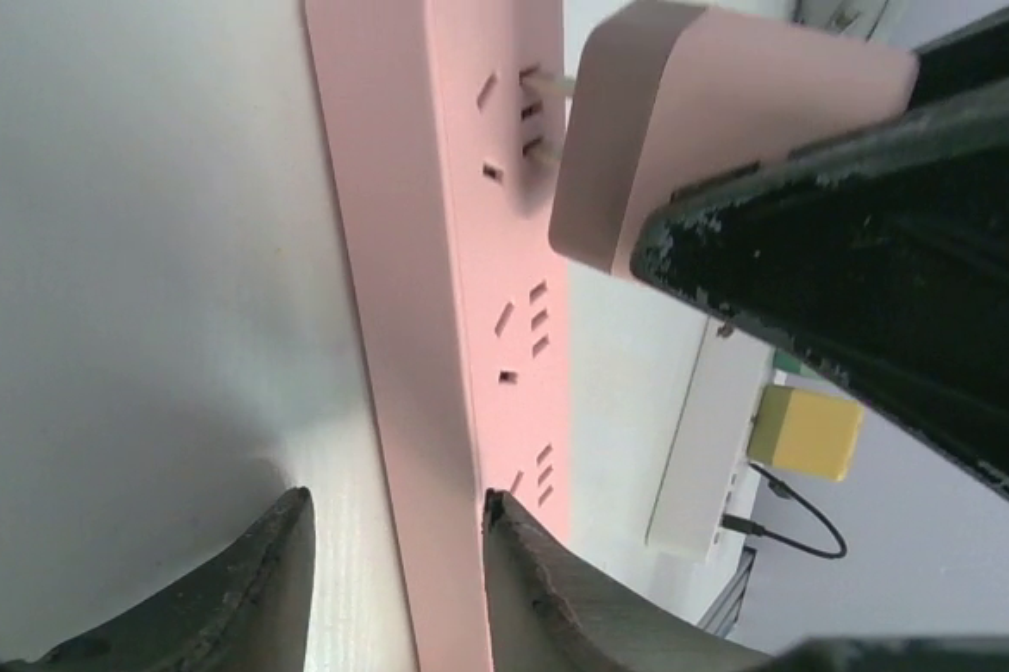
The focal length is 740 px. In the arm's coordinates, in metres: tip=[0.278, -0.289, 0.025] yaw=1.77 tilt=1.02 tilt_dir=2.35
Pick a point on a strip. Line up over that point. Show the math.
Strip: pixel (432, 345)
Where the gripper would land: (327, 479)
Offset right in the image ~ 0.010 m
Offset up in the image ~ 0.031 m
Image right, in the arm's axes = (cos(yaw), sin(yaw)) = (cos(1.77), sin(1.77)) = (-0.198, 0.980)
Image up, in the arm's axes = (-sin(yaw), cos(yaw)) = (-0.980, -0.198)
Move = offset right * image right + offset up * image up = 0.010 * (-0.198, 0.980) + 0.031 * (-0.980, -0.198) = (-0.032, 0.004) m
New position = tip + move = (0.278, -0.289) + (-0.032, 0.004) = (0.246, -0.285) m
Length of the move = sqrt((-0.032)**2 + 0.004**2) = 0.032 m
Lined up already (within 0.02 m)? 0.032 >= 0.02, so no
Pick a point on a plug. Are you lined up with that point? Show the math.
Plug: pixel (706, 121)
Where the gripper would land: (327, 479)
Offset right in the image ~ 0.019 m
Offset up in the image ~ 0.072 m
Image right, in the arm's axes = (cos(yaw), sin(yaw)) = (cos(1.77), sin(1.77)) = (-0.198, 0.980)
Image up, in the arm's axes = (-sin(yaw), cos(yaw)) = (-0.980, -0.198)
Move = offset right * image right + offset up * image up = 0.019 * (-0.198, 0.980) + 0.072 * (-0.980, -0.198) = (-0.074, 0.004) m
New position = tip + move = (0.278, -0.289) + (-0.074, 0.004) = (0.204, -0.285) m
Length of the move = sqrt((-0.074)**2 + 0.004**2) = 0.074 m
Lined up (within 0.02 m)? 0.074 >= 0.02, so no
